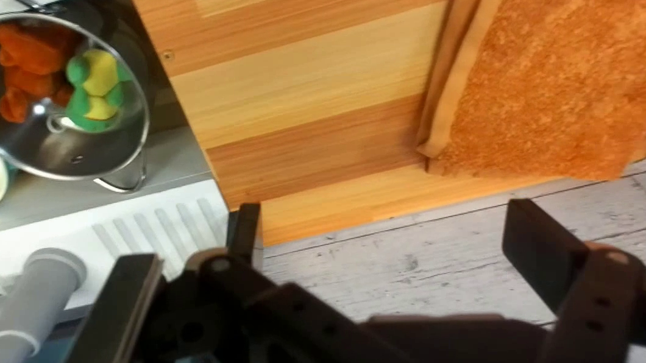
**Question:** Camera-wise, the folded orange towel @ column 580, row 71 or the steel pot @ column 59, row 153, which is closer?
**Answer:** the folded orange towel

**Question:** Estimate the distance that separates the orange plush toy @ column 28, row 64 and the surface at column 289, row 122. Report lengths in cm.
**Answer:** about 18.5 centimetres

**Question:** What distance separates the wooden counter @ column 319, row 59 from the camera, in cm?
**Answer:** about 29.5 centimetres

